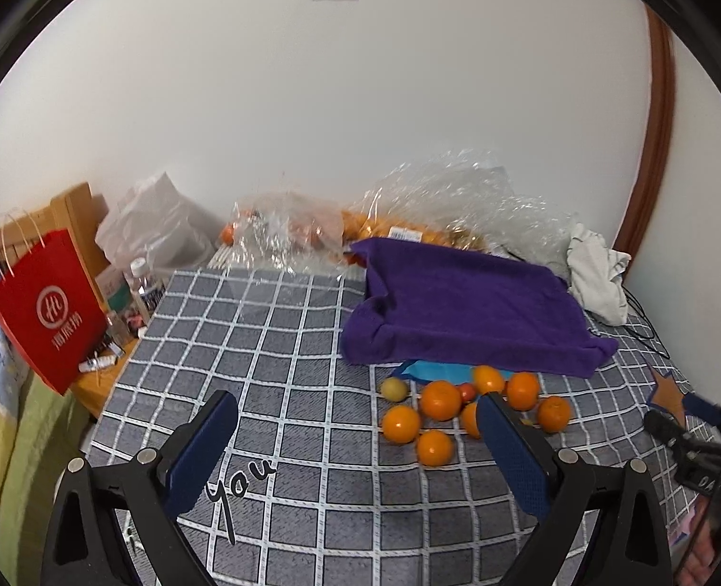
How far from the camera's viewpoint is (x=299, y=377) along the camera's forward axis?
0.929 ft

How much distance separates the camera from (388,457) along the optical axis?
0.730 feet

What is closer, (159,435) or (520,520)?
(520,520)

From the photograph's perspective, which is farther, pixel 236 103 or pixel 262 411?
pixel 236 103

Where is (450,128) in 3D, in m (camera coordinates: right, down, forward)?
(0.172, -0.317, 0.479)

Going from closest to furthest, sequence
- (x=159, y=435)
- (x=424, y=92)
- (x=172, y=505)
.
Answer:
(x=172, y=505), (x=159, y=435), (x=424, y=92)

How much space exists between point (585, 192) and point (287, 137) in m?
0.680

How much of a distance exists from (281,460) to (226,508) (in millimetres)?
66

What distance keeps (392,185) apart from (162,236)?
0.436 meters

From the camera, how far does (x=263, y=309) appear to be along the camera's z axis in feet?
1.174

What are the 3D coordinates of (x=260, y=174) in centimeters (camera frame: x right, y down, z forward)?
(-20.3, -24.4, 53.8)

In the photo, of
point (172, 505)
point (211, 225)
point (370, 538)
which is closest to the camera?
point (172, 505)

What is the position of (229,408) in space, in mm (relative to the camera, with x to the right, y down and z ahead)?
(-49, 43, 96)

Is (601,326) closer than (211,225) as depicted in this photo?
Yes

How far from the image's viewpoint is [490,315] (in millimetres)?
382

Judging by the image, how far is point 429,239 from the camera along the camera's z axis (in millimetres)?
496

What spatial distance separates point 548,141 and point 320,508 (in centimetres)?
71.6

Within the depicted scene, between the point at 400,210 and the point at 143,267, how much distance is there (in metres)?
0.454

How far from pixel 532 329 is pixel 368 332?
0.251m

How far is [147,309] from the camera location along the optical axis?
38.2 cm

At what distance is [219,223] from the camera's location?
0.601 m

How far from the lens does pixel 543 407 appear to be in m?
0.247

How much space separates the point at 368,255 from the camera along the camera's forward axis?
15.76 inches
